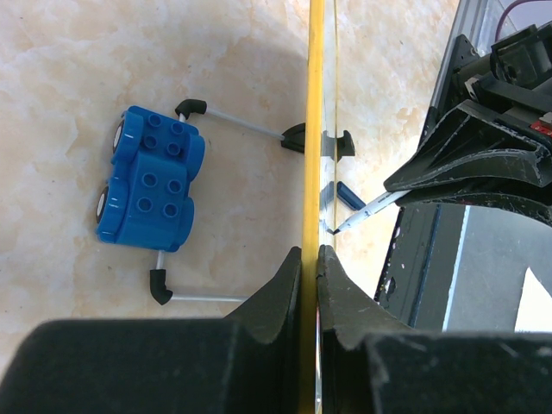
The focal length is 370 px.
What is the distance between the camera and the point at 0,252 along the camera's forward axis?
0.745 feet

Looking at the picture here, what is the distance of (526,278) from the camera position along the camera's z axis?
595 mm

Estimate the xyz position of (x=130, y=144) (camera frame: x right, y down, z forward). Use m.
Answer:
(-0.093, -0.040, 0.250)

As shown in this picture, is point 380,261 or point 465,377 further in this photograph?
point 380,261

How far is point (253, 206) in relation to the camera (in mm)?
325

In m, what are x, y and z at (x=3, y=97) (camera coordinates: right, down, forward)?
(-0.164, -0.066, 0.239)

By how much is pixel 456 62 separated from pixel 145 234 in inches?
21.13

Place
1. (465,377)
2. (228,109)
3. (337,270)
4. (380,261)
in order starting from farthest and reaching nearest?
(380,261) → (228,109) → (337,270) → (465,377)

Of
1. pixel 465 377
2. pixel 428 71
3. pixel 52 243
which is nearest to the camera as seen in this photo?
pixel 465 377

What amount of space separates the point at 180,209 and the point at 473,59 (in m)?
0.571

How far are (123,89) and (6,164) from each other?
0.089 metres

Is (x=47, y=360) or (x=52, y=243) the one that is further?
(x=52, y=243)

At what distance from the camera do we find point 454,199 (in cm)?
25.0

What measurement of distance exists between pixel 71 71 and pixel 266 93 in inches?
6.16

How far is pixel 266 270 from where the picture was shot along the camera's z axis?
1.058ft

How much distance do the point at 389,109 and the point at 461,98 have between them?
0.155 m

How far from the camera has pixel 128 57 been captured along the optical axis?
28.4 cm

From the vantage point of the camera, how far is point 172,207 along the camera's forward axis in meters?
0.248

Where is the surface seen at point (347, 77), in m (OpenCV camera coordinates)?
(0.082, -0.148, 0.420)

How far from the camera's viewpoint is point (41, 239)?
9.41 inches

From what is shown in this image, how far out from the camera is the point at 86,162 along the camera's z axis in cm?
25.8

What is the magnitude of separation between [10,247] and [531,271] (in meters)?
0.719
